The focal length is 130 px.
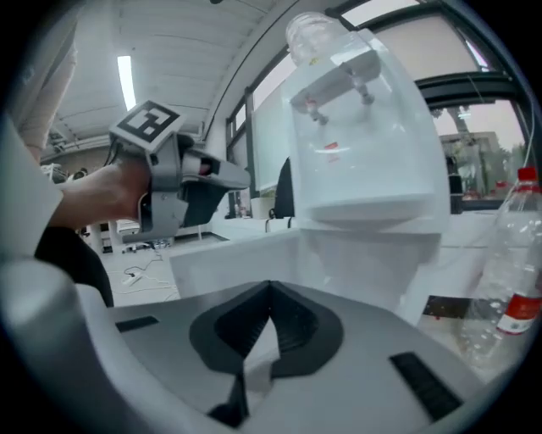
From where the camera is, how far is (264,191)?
164.5 cm

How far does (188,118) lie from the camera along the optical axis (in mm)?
2274

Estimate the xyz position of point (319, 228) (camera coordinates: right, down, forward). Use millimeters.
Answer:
(100, 22, 262)

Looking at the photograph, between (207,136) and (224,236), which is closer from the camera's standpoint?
(224,236)

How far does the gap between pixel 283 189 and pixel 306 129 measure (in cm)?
69.2

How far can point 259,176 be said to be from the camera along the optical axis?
5.486ft

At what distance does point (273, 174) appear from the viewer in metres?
1.447

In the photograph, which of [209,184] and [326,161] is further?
[326,161]

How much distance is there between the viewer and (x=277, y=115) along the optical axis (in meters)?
1.259

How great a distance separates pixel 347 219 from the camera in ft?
0.666

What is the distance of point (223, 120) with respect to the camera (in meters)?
2.317

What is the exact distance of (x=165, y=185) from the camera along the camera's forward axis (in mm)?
106

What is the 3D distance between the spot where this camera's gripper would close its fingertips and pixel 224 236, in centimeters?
208.9

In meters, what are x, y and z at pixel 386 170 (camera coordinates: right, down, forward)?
(0.195, -0.081, 0.168)

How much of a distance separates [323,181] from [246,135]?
6.001ft

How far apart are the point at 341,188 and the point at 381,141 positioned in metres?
0.117

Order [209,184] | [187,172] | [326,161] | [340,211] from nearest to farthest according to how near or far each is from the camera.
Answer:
[187,172], [209,184], [340,211], [326,161]

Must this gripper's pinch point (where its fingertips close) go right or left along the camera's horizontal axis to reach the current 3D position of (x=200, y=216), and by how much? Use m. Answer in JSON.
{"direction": "left", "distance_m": 0.101}

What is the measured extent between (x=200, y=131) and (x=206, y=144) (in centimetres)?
36.9

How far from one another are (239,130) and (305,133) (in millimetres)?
2118

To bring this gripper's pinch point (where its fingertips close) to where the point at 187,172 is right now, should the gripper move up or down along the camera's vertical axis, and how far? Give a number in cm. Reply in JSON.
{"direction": "up", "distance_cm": 10.6}

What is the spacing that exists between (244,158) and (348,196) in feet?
6.766

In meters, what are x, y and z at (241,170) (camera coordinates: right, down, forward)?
(-0.047, -0.072, 0.185)

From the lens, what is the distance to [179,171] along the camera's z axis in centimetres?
11.0

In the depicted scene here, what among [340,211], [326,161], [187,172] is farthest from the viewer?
[326,161]

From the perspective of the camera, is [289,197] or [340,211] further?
[289,197]

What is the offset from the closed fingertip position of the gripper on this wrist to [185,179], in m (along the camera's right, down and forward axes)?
(-0.096, -0.098, 0.023)
